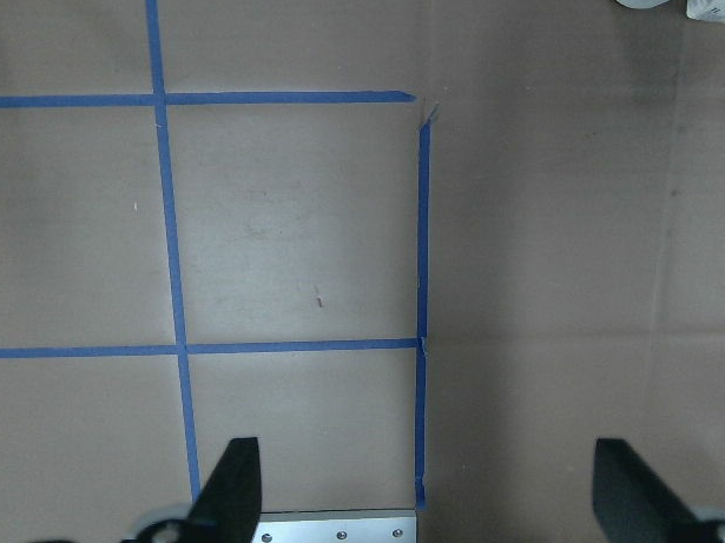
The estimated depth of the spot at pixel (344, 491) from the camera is fifty-nine centimetres.
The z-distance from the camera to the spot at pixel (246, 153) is fifty-one centimetres.
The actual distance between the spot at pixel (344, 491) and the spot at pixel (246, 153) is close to thirty-seven centimetres.
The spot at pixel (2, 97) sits forty-nine centimetres from the camera.
